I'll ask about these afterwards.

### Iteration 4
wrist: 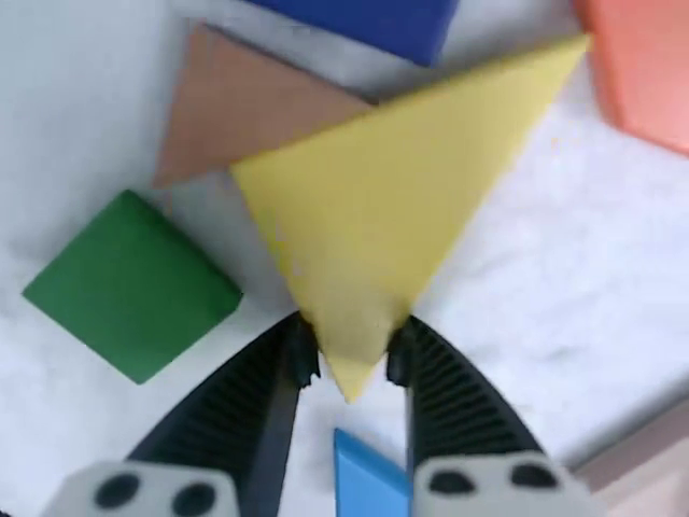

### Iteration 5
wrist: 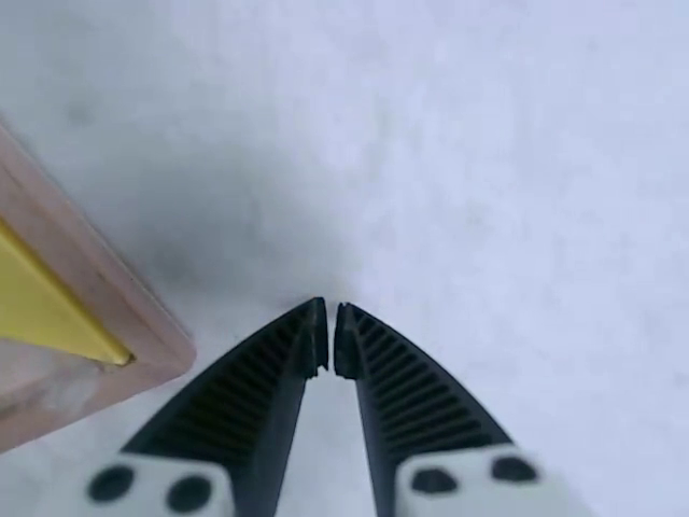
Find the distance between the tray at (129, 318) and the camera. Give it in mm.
The image puts the tray at (129, 318) at a depth of 121 millimetres.

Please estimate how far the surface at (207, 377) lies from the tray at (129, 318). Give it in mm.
A string stretched from the surface at (207, 377) to the tray at (129, 318) would measure 37 millimetres.

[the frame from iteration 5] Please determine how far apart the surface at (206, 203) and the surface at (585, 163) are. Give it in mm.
The distance from the surface at (206, 203) to the surface at (585, 163) is 86 millimetres.

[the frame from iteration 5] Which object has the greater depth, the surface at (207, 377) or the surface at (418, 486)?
Depth comparison of the surface at (207, 377) and the surface at (418, 486): the farther is the surface at (207, 377).

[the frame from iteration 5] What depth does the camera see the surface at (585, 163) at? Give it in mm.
The scene depth at the surface at (585, 163) is 107 millimetres.

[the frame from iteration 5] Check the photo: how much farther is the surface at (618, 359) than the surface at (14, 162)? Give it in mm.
The depth offset of the surface at (618, 359) relative to the surface at (14, 162) is 30 millimetres.

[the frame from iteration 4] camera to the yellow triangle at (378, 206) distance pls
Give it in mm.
In camera coordinates, the yellow triangle at (378, 206) has a depth of 106 millimetres.

